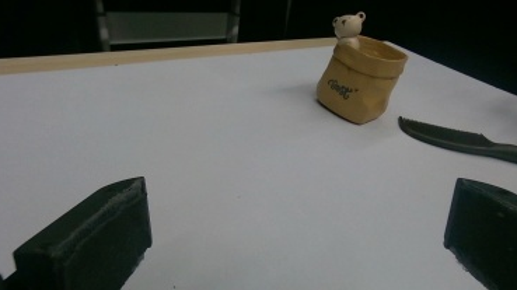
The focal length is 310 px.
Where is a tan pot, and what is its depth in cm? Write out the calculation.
Pixel: (360, 79)
Opposite edges: (332, 56), (395, 84)
Size in the image = √((395 − 332)² + (84 − 56)²) = 69 px
True size ≈ 7.4 cm
Depth = focal length × true size ÷ size in the image = 310 × 7.4 ÷ 69 = 33.2 cm
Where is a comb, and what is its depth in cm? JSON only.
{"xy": [485, 145], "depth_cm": 35.3}
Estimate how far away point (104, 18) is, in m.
1.40
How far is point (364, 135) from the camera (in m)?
0.34
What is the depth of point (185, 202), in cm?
21.7
